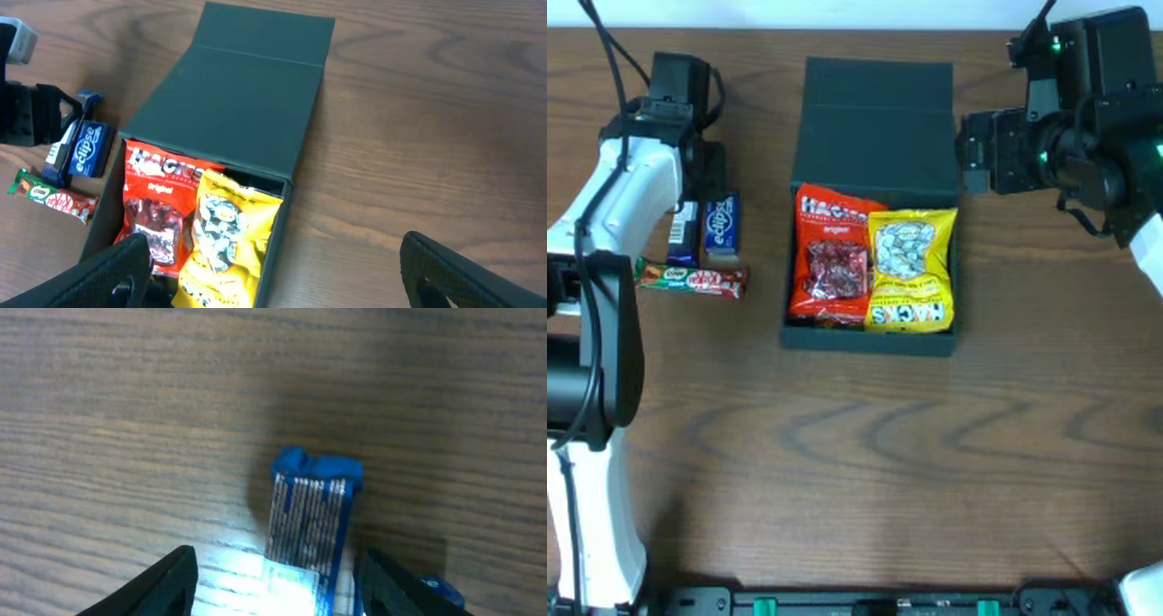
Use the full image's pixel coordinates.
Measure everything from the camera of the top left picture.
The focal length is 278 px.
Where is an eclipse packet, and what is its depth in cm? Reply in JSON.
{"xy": [87, 148], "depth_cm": 37.9}
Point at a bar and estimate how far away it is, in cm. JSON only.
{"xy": [55, 192], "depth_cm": 37.5}
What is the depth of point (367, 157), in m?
0.347
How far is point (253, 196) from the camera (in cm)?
28.2
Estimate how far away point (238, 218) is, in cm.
27.6
